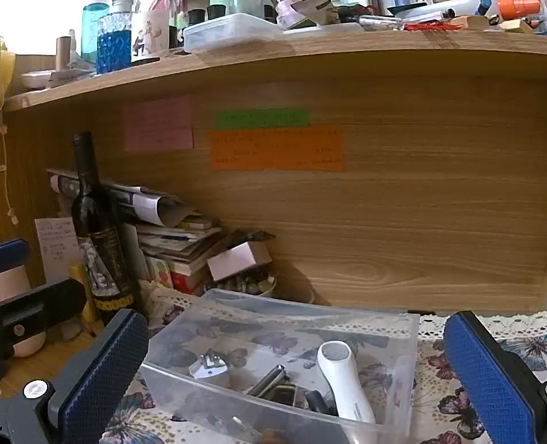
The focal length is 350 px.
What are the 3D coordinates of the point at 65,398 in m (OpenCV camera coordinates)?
(-0.049, 0.041, 0.065)

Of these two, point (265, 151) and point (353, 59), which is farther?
point (265, 151)

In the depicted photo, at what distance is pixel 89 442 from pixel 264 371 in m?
0.348

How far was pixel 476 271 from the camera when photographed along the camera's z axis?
1.502 ft

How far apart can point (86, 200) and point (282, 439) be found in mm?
372

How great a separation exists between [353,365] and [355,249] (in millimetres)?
207

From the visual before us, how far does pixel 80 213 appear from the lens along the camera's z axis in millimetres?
427

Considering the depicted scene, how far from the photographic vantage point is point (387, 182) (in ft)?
1.539

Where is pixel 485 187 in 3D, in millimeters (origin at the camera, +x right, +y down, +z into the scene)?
(287, -47, 420)

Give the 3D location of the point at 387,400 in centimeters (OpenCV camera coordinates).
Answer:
(11.8, 18.9, 32.8)

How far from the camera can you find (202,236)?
19.42 inches

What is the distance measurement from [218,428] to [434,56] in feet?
1.276

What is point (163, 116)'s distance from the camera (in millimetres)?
556

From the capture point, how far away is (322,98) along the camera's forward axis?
18.20 inches

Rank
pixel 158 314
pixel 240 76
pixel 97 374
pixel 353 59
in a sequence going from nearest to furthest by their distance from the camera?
pixel 97 374 < pixel 353 59 < pixel 240 76 < pixel 158 314

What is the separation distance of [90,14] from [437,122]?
20.75 inches

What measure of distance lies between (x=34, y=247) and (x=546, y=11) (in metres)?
0.729

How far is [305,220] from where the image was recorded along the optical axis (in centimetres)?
52.8

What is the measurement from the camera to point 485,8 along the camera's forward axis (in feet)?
0.636

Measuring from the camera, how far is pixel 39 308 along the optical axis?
0.123m

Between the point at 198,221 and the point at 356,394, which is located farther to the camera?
the point at 198,221

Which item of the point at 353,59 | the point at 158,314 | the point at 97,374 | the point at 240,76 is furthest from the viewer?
the point at 158,314
